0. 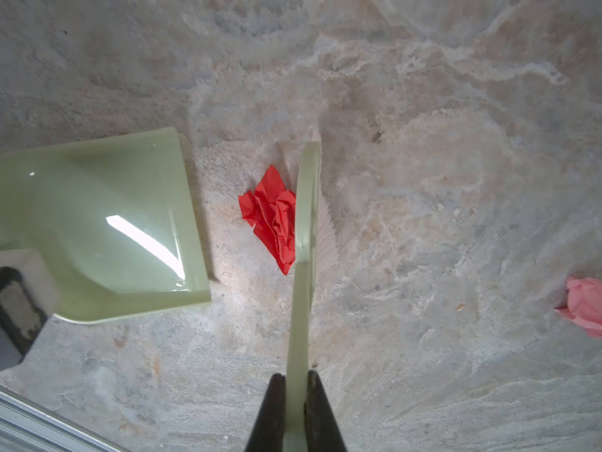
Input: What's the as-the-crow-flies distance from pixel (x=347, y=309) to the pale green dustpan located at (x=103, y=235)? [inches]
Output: Between pixel (x=347, y=309) and the pale green dustpan located at (x=103, y=235), the distance is 8.8 inches.
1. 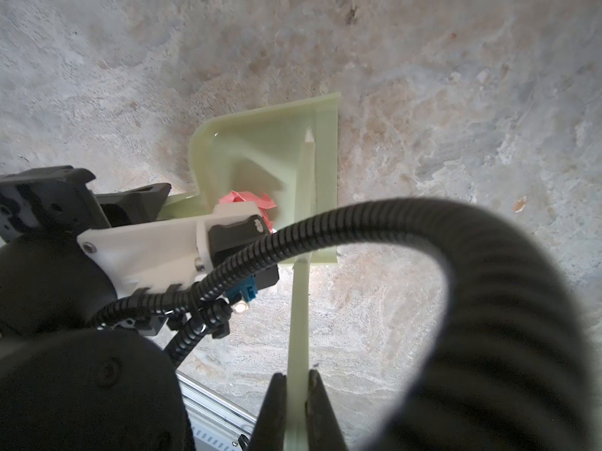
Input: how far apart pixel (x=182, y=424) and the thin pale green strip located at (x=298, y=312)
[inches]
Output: The actual distance between pixel (x=182, y=424) and the thin pale green strip located at (x=298, y=312) is close to 2.0 inches.
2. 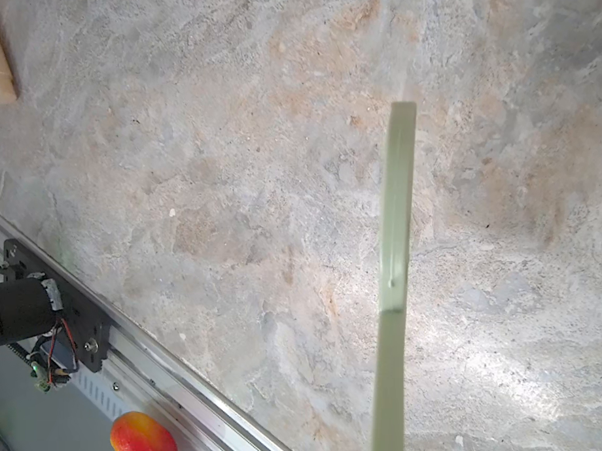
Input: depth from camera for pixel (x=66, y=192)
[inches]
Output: From where the picture was taken, pixel (x=66, y=192) is about 21.0 inches away.
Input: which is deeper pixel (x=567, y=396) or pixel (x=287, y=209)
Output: Looking at pixel (x=567, y=396) and pixel (x=287, y=209), the one further back is pixel (x=287, y=209).
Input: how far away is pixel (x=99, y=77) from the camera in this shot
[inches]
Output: Seen from the camera, pixel (x=99, y=77) lies at a depth of 18.6 inches.
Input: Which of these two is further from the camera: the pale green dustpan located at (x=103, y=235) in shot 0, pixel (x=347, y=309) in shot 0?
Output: Comparing how far the pale green dustpan located at (x=103, y=235) in shot 0 and pixel (x=347, y=309) in shot 0 are from the camera, the farther is pixel (x=347, y=309) in shot 0.
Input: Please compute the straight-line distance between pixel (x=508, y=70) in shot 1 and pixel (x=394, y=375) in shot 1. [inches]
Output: The Euclidean distance from pixel (x=508, y=70) in shot 1 to pixel (x=394, y=375) in shot 1 measures 11.0 inches.
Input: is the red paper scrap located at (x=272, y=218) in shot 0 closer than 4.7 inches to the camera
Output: No
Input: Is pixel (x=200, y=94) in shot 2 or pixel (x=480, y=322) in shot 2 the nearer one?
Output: Of pixel (x=200, y=94) in shot 2 and pixel (x=480, y=322) in shot 2, the camera is closer to pixel (x=480, y=322) in shot 2.
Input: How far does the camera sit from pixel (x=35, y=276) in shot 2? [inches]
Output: The z-distance from the camera to pixel (x=35, y=276) in shot 2 is 22.0 inches.
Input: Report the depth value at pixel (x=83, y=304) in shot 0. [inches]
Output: The depth at pixel (x=83, y=304) in shot 0 is 8.4 inches.
